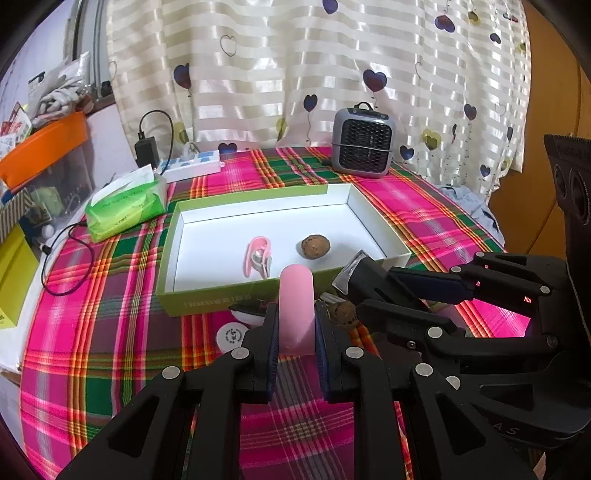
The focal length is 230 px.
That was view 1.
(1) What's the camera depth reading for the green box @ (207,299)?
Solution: The camera is 175mm from the green box @ (207,299).
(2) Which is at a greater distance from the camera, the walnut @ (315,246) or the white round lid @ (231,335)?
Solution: The walnut is more distant.
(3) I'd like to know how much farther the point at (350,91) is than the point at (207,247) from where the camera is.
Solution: It's 209mm farther away.
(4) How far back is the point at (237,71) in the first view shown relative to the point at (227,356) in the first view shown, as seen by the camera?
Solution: Looks like 279mm.
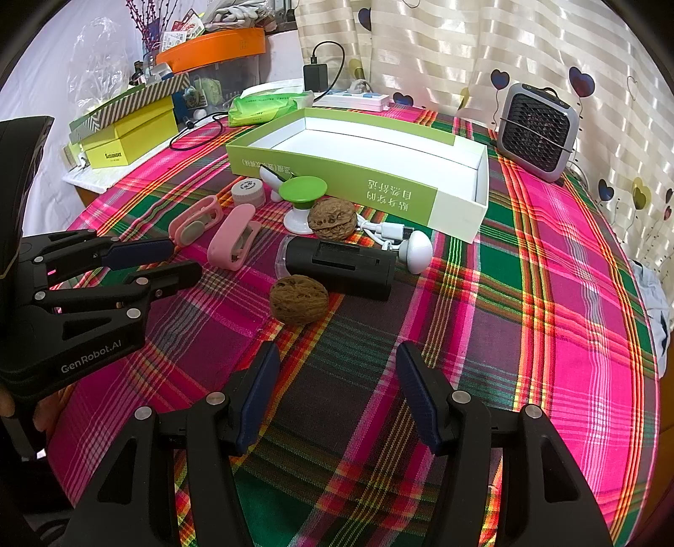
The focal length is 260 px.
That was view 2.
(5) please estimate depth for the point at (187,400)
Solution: Close to 107mm.
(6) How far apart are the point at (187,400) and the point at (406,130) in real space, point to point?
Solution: Just about 326mm.
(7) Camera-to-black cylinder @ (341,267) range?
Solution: It's about 138mm away.
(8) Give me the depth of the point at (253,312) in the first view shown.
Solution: Estimated at 158mm.
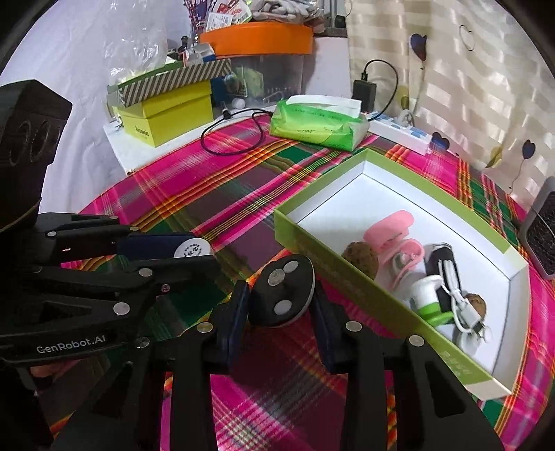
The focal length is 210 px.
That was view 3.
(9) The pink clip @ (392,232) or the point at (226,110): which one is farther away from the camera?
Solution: The point at (226,110) is more distant.
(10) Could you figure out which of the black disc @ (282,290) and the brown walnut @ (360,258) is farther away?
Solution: The brown walnut is farther.
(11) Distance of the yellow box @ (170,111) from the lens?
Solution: Depth: 307mm.
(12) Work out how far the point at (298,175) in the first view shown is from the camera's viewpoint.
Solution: Maybe 409mm.
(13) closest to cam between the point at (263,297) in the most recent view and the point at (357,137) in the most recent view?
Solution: the point at (263,297) in the most recent view
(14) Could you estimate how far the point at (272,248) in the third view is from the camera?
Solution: Roughly 172mm from the viewpoint.
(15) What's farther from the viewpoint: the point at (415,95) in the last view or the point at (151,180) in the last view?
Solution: Farther: the point at (415,95) in the last view
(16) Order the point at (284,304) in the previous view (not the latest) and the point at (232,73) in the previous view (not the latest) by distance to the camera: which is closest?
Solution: The closer one is the point at (284,304) in the previous view (not the latest).
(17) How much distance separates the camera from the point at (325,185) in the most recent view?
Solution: The point at (325,185) in the most recent view sits about 185mm away.
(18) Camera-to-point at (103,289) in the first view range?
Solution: It's roughly 194mm from the lens.
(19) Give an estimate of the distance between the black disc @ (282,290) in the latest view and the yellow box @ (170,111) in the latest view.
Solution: Straight line: 376mm.
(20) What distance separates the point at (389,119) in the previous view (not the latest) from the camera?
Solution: It's 260mm away.
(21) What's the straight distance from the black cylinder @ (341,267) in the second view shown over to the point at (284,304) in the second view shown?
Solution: That's roughly 37mm.
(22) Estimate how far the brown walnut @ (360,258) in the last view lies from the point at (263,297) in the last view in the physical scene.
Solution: Roughly 67mm.
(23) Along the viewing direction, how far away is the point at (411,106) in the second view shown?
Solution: The camera is 457mm from the point at (411,106) in the second view shown.
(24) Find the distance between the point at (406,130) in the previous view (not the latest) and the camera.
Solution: Maybe 260mm.
